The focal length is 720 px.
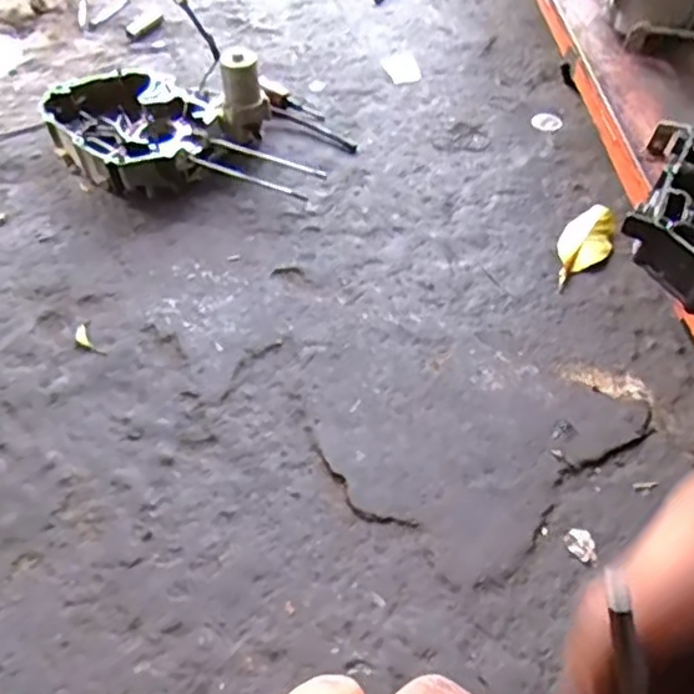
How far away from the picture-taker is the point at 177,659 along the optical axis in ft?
1.953

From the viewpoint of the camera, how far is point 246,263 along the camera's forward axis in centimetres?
88.2

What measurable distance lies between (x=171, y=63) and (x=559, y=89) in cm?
62.3

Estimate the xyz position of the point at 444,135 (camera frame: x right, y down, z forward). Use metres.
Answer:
(0.143, -0.308, 1.052)

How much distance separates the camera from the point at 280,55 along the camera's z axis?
1.203m

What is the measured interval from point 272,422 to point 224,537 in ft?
0.429

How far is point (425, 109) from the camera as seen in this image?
1.093 m

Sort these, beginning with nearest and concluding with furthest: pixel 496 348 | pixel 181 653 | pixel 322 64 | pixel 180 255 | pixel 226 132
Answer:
pixel 181 653 < pixel 496 348 < pixel 180 255 < pixel 226 132 < pixel 322 64

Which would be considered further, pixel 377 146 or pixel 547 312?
pixel 377 146

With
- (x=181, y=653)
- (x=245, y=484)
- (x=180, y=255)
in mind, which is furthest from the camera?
(x=180, y=255)

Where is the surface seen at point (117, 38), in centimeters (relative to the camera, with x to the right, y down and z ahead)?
(-39.7, -53.5, 125.2)

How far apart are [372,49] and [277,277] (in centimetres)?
55.6

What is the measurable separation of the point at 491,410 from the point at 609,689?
0.595m

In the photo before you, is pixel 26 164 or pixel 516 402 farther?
pixel 26 164

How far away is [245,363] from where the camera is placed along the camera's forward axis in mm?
791

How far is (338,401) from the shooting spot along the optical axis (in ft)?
2.470

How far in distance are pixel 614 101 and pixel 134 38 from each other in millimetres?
852

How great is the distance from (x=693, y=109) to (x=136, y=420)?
27.81 inches

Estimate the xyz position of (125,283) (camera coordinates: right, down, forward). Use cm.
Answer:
(-26.6, -7.6, 86.7)

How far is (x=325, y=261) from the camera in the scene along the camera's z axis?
0.888 metres

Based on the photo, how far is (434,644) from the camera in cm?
59.7

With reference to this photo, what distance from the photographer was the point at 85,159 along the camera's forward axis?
3.105ft

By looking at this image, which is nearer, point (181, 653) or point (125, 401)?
point (181, 653)
